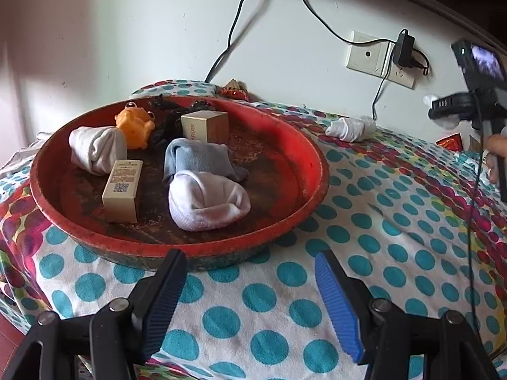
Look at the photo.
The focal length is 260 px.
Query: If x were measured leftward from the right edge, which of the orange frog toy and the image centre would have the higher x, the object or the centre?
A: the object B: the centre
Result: A: the object
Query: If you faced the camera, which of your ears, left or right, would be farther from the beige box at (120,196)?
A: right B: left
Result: B: left
